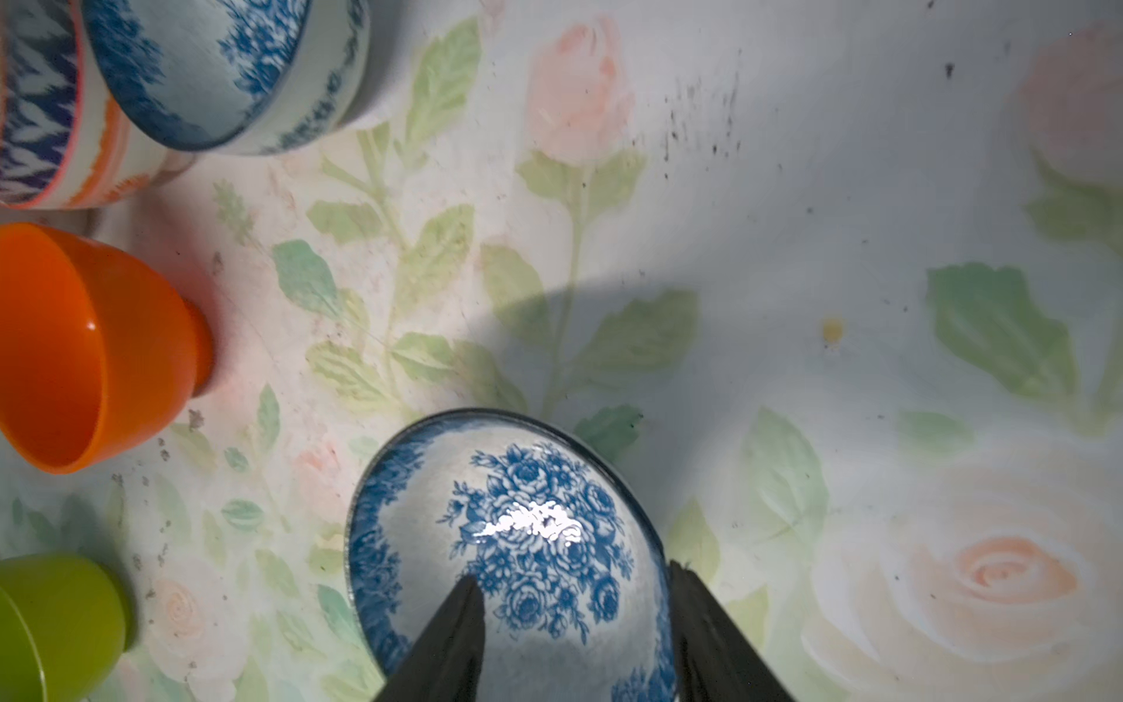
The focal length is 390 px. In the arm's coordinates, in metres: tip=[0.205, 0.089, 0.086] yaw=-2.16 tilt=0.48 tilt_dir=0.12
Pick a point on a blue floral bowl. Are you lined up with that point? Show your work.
Blue floral bowl: pixel (481, 495)
Spot straight below the gripper: (628, 470)
Error right in the picture ≈ -0.062 m
Error up in the picture ≈ -0.012 m
Picture right, in the arm's axes = (cos(yaw), sin(yaw)) = (cos(-2.16), sin(-2.16)) = (-0.556, -0.831)
Picture up, in the arm's axes = (-sin(yaw), cos(yaw)) = (0.831, -0.556)
Move = error right × picture right + error up × picture up = -0.062 × (-0.556, -0.831) + (-0.012) × (0.831, -0.556) = (0.025, 0.058) m
Target = tip + move = (0.205, 0.089) + (0.025, 0.058) = (0.230, 0.147) m
Distance to move = √(0.025² + 0.058²) = 0.063 m
Lined up (within 0.02 m)? 0.063 ≥ 0.02, so no
